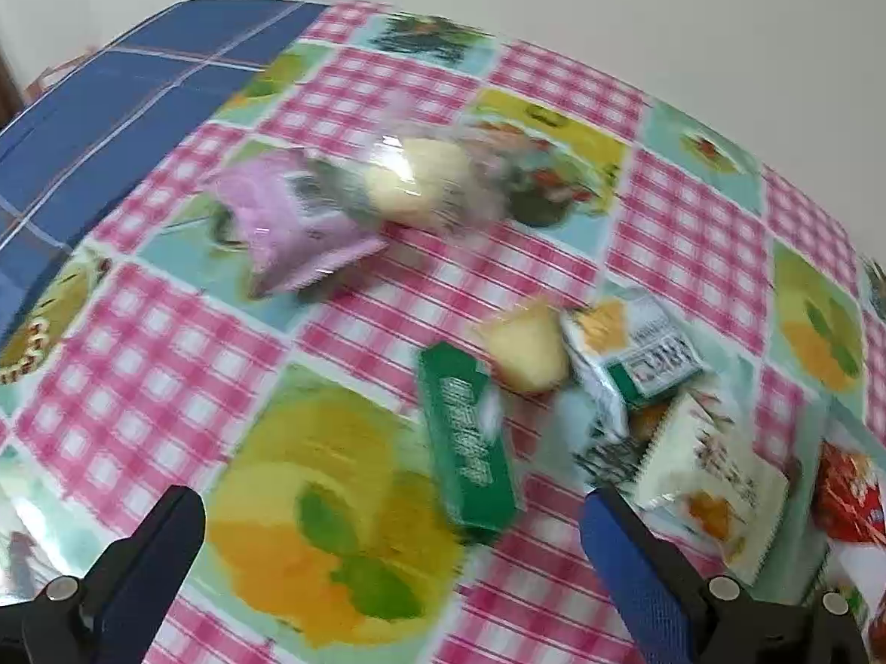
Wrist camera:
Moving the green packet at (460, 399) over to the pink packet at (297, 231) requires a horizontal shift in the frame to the left.
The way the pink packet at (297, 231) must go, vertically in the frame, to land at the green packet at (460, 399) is down.
